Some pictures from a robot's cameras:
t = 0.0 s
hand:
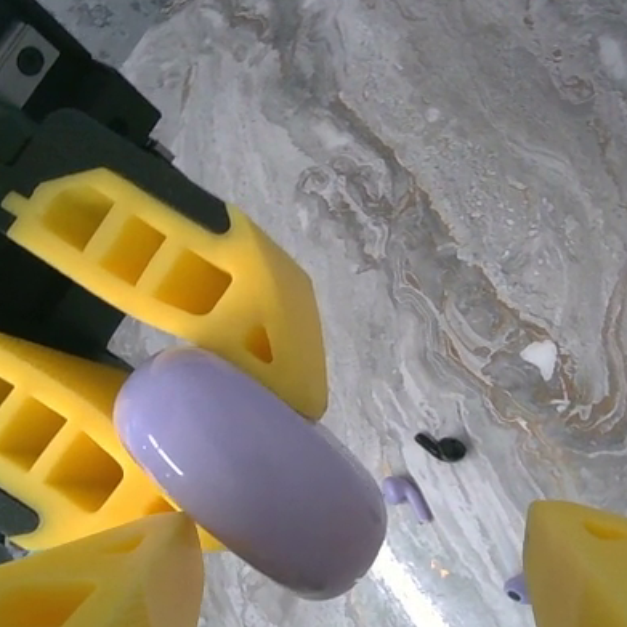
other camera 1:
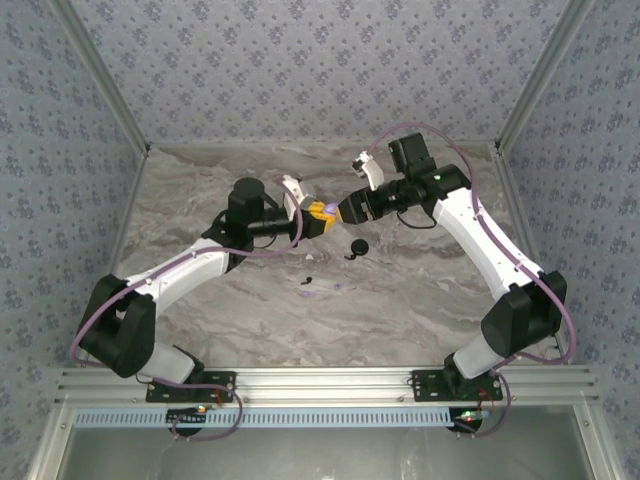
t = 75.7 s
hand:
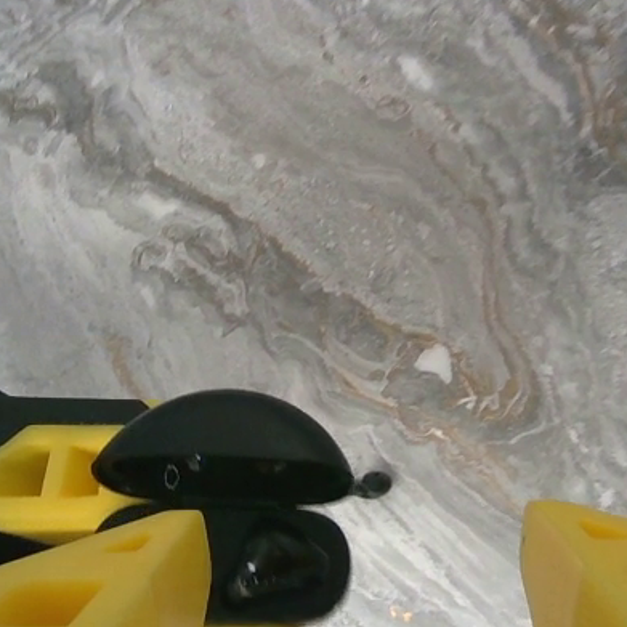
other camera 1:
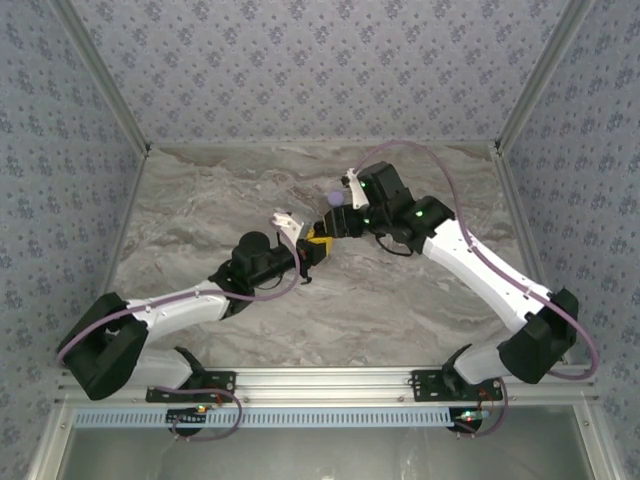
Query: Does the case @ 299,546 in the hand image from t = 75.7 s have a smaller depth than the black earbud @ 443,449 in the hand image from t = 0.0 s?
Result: Yes
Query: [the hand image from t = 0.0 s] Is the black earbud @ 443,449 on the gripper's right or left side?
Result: Right
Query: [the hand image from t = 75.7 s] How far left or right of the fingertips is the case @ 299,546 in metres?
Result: Left by 0.012 m
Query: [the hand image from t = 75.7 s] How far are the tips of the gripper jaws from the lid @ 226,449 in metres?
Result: 0.029 m
